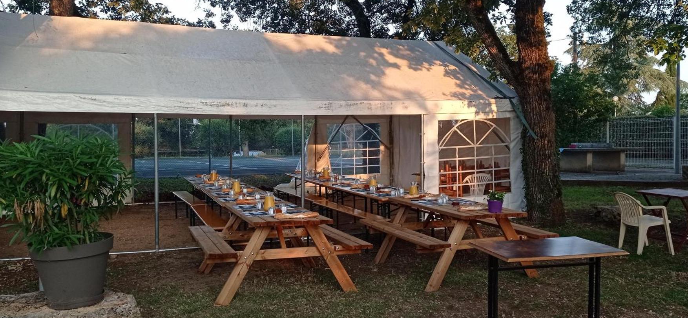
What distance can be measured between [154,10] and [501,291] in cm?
1164

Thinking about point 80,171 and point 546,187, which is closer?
point 80,171

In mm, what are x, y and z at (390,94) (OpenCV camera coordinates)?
(625, -862, 7542)

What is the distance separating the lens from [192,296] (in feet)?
15.3

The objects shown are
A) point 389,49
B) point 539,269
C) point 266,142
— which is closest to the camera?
point 539,269

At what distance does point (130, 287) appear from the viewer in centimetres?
500

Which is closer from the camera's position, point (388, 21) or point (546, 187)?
point (546, 187)

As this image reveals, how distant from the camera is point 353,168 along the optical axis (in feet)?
35.6

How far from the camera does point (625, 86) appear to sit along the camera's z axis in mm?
15609

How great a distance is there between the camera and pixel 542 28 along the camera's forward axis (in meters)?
7.72

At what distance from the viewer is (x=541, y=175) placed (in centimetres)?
790

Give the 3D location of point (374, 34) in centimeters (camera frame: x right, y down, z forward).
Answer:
(83, -342, 1552)

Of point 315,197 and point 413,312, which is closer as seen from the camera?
point 413,312

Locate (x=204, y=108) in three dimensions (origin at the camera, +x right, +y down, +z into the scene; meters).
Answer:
(-1.54, -0.56, 6.29)

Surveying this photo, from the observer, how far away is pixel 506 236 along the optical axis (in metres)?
5.23

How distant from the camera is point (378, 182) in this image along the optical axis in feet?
34.9

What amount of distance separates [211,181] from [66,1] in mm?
5462

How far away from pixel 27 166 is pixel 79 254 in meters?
0.64

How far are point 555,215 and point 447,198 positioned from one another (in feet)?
9.00

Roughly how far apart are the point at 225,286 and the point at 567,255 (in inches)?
102

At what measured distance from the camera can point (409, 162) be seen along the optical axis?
9887mm

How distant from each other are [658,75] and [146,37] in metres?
35.7

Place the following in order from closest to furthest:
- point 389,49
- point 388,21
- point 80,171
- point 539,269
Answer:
point 80,171
point 539,269
point 389,49
point 388,21
